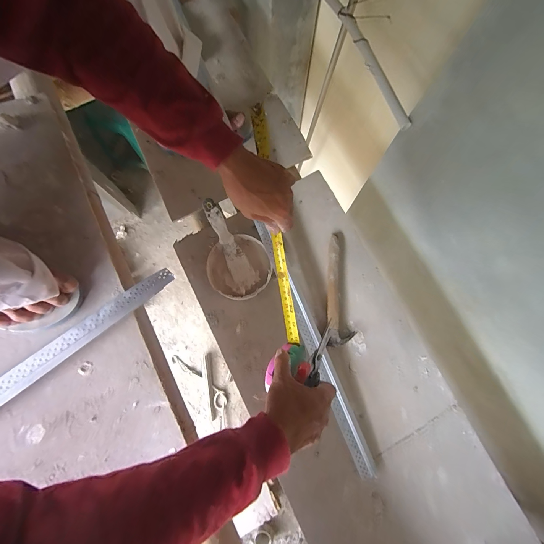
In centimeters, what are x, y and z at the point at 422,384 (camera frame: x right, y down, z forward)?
(33.2, 24.9, 58.4)

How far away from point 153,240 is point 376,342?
192.6cm

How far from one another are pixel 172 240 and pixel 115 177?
0.687 meters

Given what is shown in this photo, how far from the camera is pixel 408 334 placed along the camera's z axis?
0.604 metres

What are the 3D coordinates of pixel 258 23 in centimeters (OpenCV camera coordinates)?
(-5.0, -94.7, 101.2)

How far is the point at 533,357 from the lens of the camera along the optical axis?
22.38 inches

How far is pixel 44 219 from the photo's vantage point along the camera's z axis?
455mm

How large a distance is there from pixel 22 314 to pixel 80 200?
0.212 m

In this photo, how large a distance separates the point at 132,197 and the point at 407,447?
233.1 cm

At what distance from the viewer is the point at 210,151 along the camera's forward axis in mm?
300

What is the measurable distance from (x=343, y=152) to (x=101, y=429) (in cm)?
123.6

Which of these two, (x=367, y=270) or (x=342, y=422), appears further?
(x=367, y=270)

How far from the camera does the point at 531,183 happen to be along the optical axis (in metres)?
0.429

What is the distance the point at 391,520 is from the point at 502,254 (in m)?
0.568

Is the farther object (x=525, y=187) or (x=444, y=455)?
(x=444, y=455)

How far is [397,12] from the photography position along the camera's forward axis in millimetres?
663

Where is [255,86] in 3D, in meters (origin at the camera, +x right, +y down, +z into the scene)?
(-0.050, -0.542, 0.775)

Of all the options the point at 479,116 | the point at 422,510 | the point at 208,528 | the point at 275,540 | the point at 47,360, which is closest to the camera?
the point at 208,528

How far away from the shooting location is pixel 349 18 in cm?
61.4

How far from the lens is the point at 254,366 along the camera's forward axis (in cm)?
58.0

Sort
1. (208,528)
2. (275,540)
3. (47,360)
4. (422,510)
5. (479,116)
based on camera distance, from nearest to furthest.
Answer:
1. (208,528)
2. (47,360)
3. (479,116)
4. (422,510)
5. (275,540)

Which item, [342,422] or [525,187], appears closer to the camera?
[525,187]

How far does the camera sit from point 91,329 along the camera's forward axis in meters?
0.404
